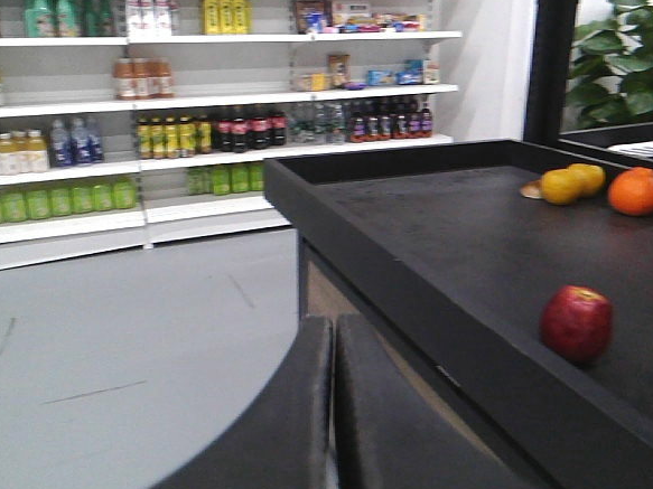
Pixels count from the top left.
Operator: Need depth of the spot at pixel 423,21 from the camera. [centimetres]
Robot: 298.5 centimetres
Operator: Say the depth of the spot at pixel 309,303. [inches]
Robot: 51.1 inches
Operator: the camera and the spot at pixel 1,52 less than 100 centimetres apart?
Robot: no
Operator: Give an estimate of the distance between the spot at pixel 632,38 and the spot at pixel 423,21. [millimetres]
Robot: 1043 millimetres
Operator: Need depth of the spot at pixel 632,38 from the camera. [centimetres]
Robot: 272.8 centimetres
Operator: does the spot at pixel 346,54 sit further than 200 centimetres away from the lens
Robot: yes
